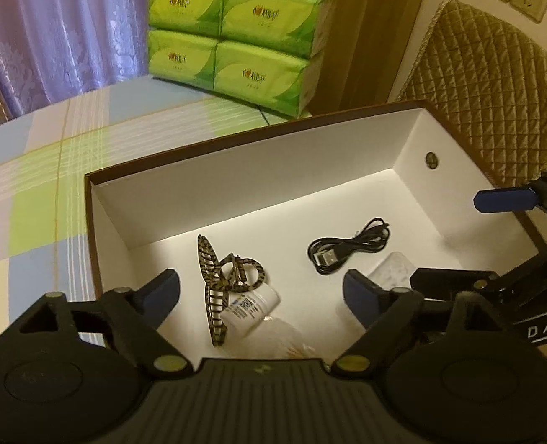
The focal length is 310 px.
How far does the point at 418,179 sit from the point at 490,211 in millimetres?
152

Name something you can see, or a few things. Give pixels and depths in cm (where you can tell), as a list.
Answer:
- coiled black USB cable [347,252]
- brown-rimmed box [268,170]: 28.4 cm
- small white bottle [253,306]: 25.3 cm

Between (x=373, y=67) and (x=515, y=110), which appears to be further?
(x=373, y=67)

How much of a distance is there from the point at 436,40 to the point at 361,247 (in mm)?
571

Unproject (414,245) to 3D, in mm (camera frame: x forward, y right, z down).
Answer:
(332, 161, 29)

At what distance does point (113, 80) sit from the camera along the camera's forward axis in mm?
1154

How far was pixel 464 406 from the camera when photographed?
44mm

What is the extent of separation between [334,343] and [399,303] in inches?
7.69

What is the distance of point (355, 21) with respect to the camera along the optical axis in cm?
56.5

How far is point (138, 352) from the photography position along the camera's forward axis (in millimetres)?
64

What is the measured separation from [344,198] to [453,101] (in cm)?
47.0

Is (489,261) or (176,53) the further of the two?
(176,53)

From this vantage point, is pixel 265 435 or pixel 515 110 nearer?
pixel 265 435

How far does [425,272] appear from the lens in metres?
0.16

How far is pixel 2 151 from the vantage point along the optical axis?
34.1 centimetres

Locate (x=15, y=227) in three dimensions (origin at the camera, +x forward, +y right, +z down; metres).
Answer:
(0.284, -0.312, 0.014)

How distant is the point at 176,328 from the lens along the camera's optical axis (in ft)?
0.85

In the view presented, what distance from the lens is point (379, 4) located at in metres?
0.55
